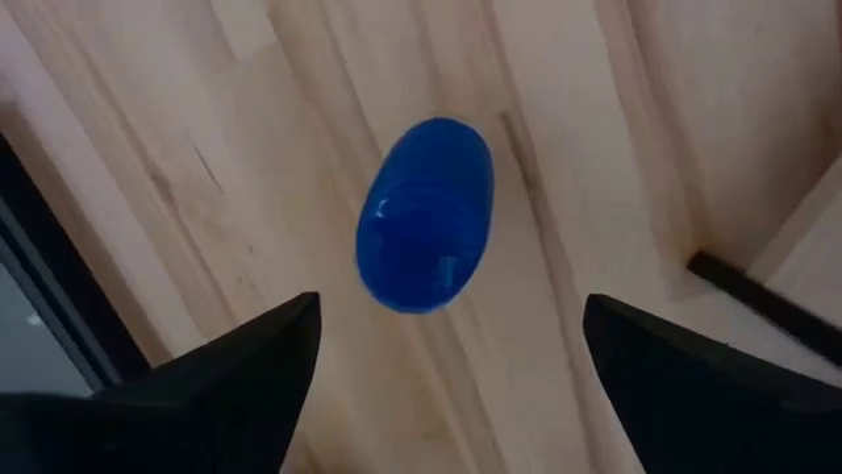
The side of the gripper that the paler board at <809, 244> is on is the right.
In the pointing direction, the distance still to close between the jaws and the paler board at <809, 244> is 6 cm.
